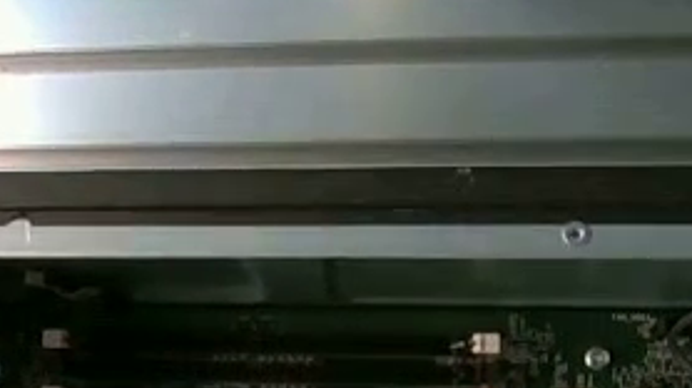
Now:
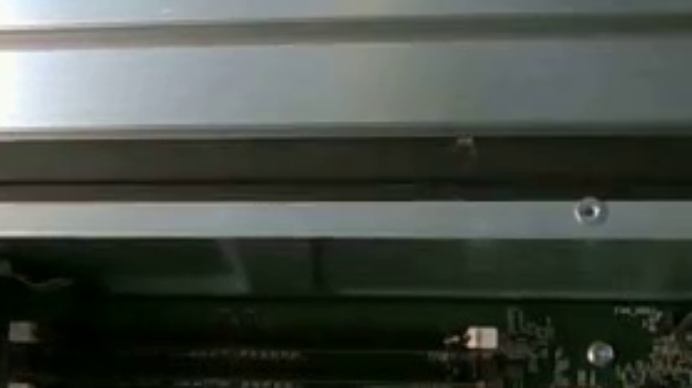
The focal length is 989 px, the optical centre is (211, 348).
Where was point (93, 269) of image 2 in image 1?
[121, 280]
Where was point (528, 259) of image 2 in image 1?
[527, 272]
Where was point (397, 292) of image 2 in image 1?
[405, 300]
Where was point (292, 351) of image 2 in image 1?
[307, 356]
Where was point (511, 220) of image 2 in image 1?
[505, 242]
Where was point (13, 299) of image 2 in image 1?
[45, 307]
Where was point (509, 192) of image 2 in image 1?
[503, 217]
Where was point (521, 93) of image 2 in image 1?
[523, 111]
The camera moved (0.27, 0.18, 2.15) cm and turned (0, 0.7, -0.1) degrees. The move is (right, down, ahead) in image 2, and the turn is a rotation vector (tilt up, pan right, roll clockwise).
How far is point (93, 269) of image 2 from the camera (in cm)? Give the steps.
In image 1: (121, 280)
Lens distortion: small
Corrected for the turn = (121, 280) rotated by (0, -0.7, 0.1) degrees = (109, 280)
Shift in x = 109 − 93 = 16 px
Pixels from centre = 109 − 211 = -102 px
Depth = (focal length × move right − pixels from centre × move ahead) / shift = (989 × 0.27 − (-102) × 2.15) / 16 = (267.03 − (-219.3)) / 16 = 486.33 / 16 = 30.4 cm
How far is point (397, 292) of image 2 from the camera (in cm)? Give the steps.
In image 1: (405, 300)
Lens distortion: small
Corrected for the turn = (405, 300) rotated by (0, -0.7, 0.1) degrees = (393, 300)
Shift in y = 300 − 292 = 8 px, too small to triangulate
Estimated depth ≈ 31.2 cm
